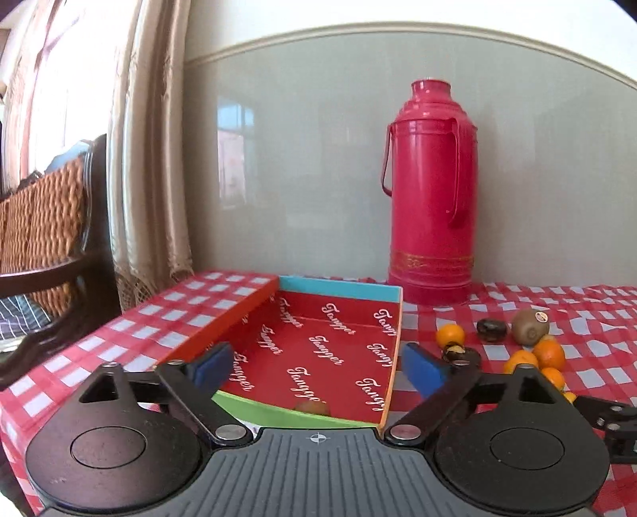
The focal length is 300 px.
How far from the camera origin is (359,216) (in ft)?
1.899

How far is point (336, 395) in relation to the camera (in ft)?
0.816

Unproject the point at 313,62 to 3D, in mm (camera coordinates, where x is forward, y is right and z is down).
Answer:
(514, -8, -452)

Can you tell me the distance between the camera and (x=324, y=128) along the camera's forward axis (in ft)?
1.807

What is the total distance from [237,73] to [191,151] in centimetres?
22.1

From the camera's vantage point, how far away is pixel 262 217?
63.5cm

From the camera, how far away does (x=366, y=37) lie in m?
0.471

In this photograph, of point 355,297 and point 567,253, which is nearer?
point 355,297

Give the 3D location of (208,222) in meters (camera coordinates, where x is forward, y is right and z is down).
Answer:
(0.674, -0.264, -0.126)

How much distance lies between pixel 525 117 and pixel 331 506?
0.677m

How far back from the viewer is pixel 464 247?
0.412m

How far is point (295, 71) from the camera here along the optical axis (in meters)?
0.530

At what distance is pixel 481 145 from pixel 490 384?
55.8cm

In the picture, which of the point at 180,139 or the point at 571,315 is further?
the point at 180,139

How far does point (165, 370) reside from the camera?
0.088 meters

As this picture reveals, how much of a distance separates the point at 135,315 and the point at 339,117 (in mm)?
521

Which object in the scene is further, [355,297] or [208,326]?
[355,297]

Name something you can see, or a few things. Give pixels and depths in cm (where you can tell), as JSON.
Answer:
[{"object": "colourful open box", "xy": [319, 350], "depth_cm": 32.2}, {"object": "wicker chair", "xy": [44, 222]}, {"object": "kiwi", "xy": [530, 326], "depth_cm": 28.5}, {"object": "tall red thermos", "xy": [432, 191], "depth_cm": 38.9}]
